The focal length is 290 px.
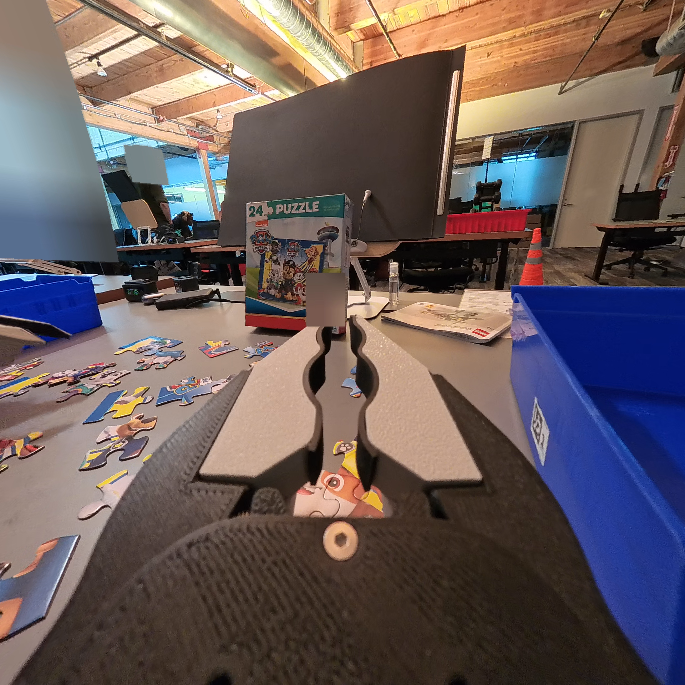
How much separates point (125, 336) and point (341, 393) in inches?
18.72

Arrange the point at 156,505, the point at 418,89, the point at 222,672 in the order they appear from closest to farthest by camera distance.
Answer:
the point at 222,672
the point at 156,505
the point at 418,89

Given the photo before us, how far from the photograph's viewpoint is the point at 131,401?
0.33m

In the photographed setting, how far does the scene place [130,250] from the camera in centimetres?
257.2

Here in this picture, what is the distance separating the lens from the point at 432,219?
1.439 ft

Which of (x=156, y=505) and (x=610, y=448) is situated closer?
(x=156, y=505)

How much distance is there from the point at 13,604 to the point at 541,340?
0.33 metres

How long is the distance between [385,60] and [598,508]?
620.4cm

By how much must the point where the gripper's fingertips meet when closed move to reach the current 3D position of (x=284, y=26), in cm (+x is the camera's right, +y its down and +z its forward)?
(-56.8, -310.2, 268.0)

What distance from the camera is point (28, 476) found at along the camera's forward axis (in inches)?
9.18

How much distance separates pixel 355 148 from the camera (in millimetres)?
491

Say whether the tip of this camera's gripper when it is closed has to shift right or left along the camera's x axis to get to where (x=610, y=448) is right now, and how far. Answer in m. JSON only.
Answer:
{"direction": "right", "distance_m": 0.091}

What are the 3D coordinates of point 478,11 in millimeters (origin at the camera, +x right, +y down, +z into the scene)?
(1830, -4467, 3875)

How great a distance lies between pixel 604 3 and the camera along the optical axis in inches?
138.26

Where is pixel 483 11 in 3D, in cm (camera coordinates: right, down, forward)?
(189.3, -444.0, 385.6)

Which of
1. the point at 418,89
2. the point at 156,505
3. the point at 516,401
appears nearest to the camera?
the point at 156,505

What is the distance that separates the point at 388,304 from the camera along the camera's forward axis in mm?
643

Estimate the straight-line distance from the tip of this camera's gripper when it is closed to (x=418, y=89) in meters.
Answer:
0.49

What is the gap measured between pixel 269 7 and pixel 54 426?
383.7cm

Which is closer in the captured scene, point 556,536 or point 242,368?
point 556,536

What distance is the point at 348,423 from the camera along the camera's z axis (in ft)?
0.88

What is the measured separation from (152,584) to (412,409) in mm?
64

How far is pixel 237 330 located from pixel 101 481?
33.6 centimetres

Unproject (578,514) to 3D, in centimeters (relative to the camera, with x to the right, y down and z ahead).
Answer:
(10.6, 7.7, 12.9)

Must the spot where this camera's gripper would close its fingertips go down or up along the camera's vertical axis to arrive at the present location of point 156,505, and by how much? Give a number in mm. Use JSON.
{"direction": "down", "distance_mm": 48}

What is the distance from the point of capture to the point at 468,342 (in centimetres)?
42.1

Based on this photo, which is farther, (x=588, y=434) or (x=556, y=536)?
(x=588, y=434)
